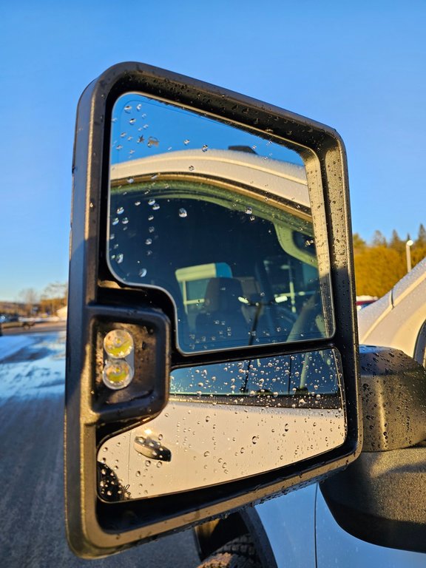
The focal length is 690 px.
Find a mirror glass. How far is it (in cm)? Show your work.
Location: (214, 226)
Edge pixels: (118, 100), (300, 339)
Apparent size = sqrt((300 - 118)^2 + (339 - 100)^2) = 300 px
Physical size ≈ 27.4 cm
Depth = focal length * physical size / apparent size = 690 * 27.4 / 300 = 63.0 cm
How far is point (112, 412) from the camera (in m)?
0.484
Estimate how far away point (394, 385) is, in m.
0.694
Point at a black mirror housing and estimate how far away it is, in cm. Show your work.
Location: (161, 318)
Edge pixels: (143, 540), (217, 89)
Apparent size = sqrt((217 - 143)^2 + (540 - 89)^2) = 457 px
Physical size ≈ 33.8 cm
Depth = focal length * physical size / apparent size = 690 * 33.8 / 457 = 51.0 cm
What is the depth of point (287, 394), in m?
0.631
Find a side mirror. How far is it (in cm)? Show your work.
Location: (202, 307)
Edge pixels: (187, 525), (209, 85)
Apparent size = sqrt((209 - 187)^2 + (525 - 85)^2) = 441 px
Physical size ≈ 37.0 cm
Depth = focal length * physical size / apparent size = 690 * 37.0 / 441 = 57.9 cm
